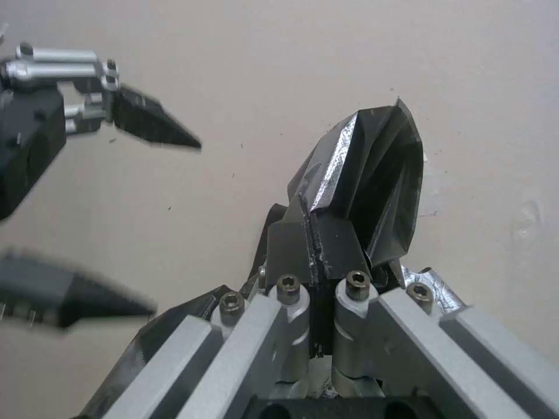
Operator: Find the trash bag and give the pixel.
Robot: <378, 174>
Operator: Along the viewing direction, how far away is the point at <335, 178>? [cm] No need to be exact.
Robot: 14 cm
